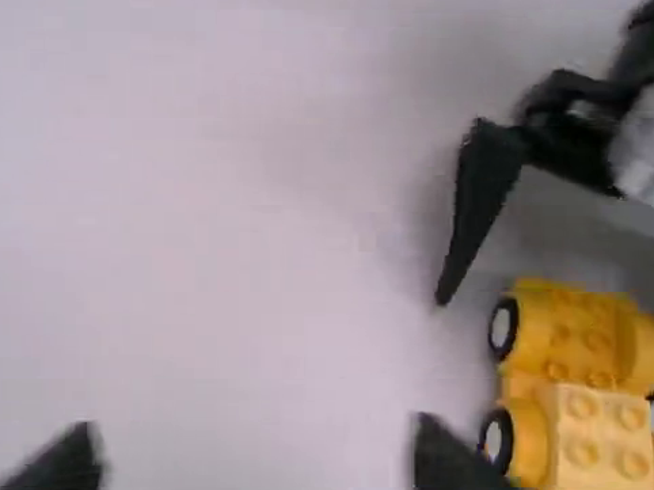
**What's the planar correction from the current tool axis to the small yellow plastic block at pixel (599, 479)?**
4.8 in right, 3.1 in down

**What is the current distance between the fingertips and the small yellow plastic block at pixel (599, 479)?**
6.2 in

